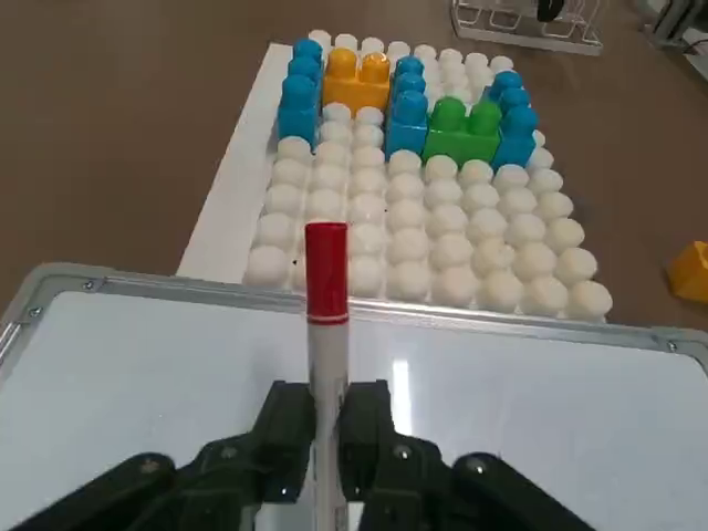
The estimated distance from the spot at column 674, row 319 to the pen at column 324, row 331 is 0.33 m.
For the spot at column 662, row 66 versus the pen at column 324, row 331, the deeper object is the spot at column 662, row 66.
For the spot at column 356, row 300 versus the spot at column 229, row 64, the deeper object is the spot at column 229, row 64.
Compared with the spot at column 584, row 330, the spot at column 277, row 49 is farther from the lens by 0.23 m.
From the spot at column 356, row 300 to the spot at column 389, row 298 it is 0.02 m.
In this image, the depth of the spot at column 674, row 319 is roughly 0.34 m.
